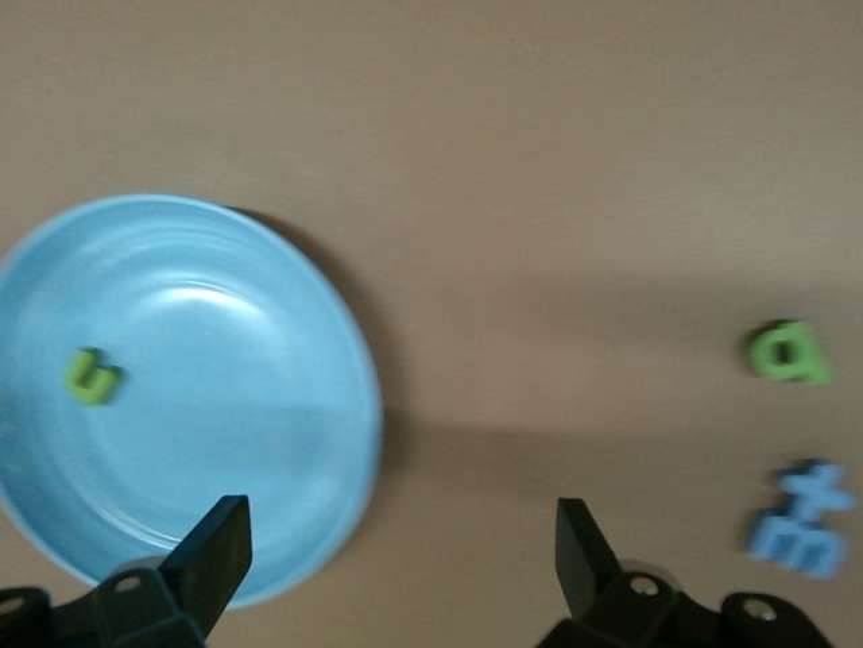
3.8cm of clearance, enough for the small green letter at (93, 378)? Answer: yes
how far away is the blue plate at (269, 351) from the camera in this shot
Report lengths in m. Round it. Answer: 0.25
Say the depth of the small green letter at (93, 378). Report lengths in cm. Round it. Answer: 26
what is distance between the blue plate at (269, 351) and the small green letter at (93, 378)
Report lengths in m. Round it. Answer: 0.09
